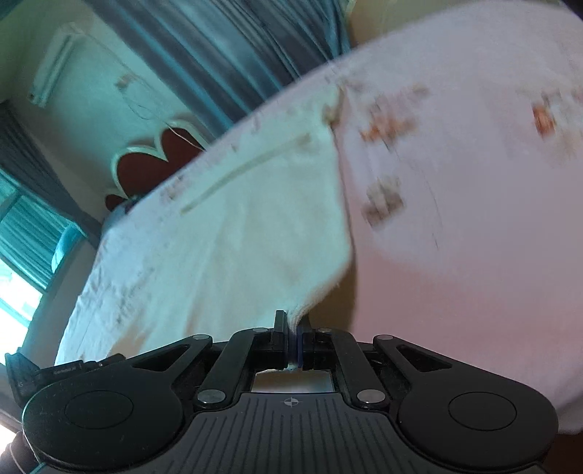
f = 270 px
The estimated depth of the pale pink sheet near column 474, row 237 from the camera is 16 cm.
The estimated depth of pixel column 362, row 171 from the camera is 27 cm.
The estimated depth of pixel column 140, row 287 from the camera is 47 cm.
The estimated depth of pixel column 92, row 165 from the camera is 208 cm.
